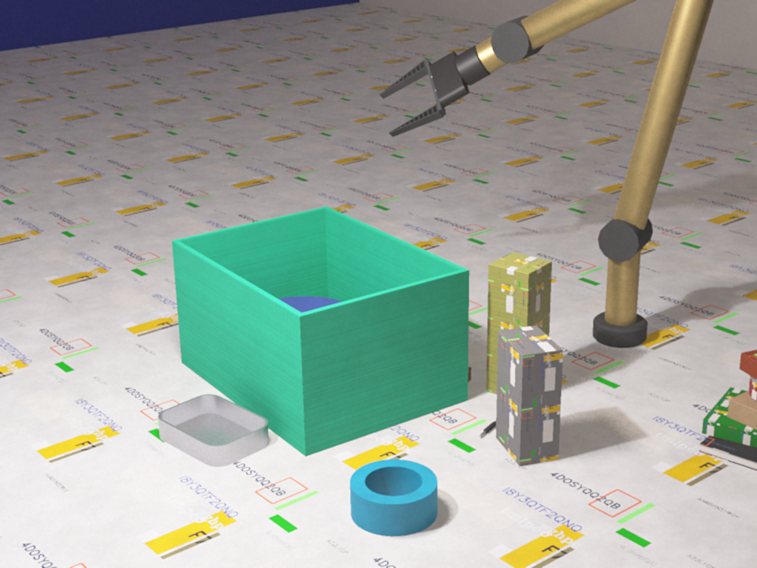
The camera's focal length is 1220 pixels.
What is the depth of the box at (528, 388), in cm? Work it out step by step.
True size ~ 19.5 cm
Edges: (527, 465), (530, 327)
Size in pixels = sqrt((530 - 527)**2 + (465 - 327)**2) = 138 px
Distance from the camera = focal length * true size / size in pixels = 1220 * 19.5 / 138 = 172.4 cm
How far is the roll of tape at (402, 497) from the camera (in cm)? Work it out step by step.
True size ~ 11.2 cm
Edges: (350, 497), (437, 497)
Size in pixels = 437 - 350 = 87 px
Distance from the camera = focal length * true size / size in pixels = 1220 * 11.2 / 87 = 157.1 cm
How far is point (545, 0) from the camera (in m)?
4.96
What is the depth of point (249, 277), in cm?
209.1
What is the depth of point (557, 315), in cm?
224.1
